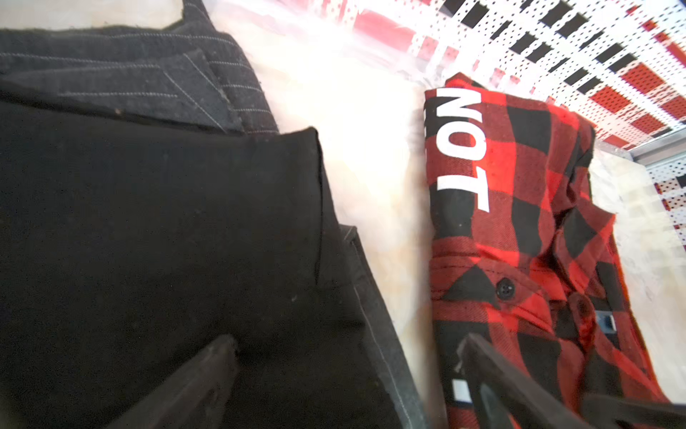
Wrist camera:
Horizontal and vertical move so the jaws point at the folded red-and-black plaid shirt at (520, 208)? Roughly is fine.
right: 12 cm / up: 1 cm
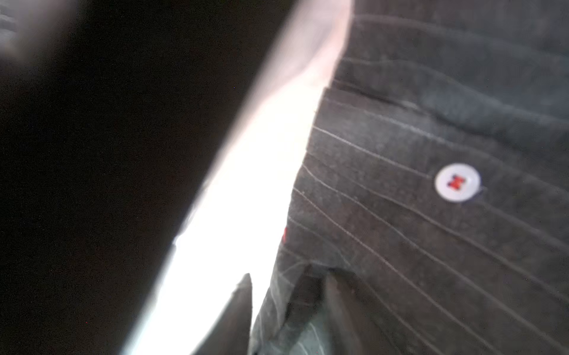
Horizontal and vertical move so the jaws point at the shirt at (431, 245)? Roughly is fine.
right: 5 cm / up: 4 cm
